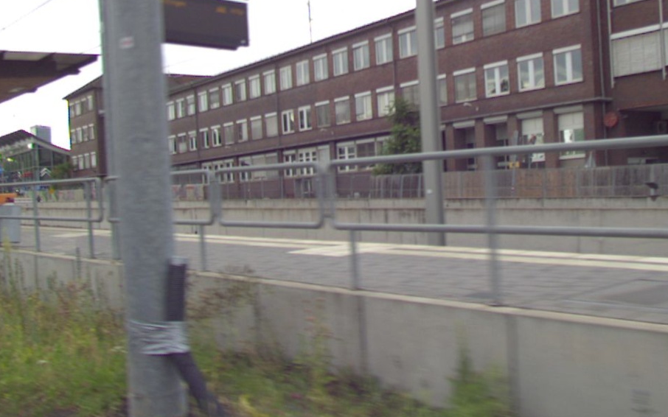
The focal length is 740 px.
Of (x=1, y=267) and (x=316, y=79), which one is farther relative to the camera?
(x=316, y=79)

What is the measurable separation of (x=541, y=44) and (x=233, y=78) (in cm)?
3674

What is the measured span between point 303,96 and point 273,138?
20.5ft

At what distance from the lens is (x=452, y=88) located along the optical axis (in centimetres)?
4949

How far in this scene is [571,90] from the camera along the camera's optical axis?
42.0 meters

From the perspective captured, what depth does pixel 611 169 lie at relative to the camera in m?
36.4

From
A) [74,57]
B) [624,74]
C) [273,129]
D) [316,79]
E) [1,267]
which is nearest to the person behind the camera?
[1,267]

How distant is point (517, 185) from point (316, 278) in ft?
120

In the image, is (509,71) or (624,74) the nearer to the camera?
(624,74)

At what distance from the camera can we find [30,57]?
42.4 ft

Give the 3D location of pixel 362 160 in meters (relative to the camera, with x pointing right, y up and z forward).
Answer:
(0.20, 0.32, 4.95)

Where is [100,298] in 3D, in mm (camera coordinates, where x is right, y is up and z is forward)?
(-2415, -900, 7700)

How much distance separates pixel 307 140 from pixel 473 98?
1886cm

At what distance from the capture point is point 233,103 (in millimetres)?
72614

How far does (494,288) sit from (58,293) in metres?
4.58

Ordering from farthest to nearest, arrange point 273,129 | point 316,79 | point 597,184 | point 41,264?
point 273,129
point 316,79
point 597,184
point 41,264

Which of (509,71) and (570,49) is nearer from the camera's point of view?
(570,49)

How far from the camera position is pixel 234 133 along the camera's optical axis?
72847mm

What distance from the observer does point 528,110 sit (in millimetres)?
43620

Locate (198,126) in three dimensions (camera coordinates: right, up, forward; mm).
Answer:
(-14416, 8547, 78823)

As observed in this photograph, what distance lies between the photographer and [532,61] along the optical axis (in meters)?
44.0

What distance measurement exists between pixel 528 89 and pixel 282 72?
1078 inches

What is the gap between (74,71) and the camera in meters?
14.3
